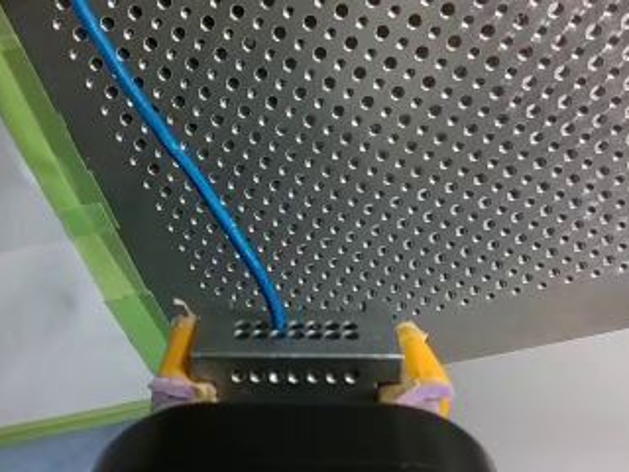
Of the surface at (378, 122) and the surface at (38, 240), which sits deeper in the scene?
The surface at (38, 240).
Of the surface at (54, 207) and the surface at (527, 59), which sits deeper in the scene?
The surface at (54, 207).
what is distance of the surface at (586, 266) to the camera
About 471 millimeters.
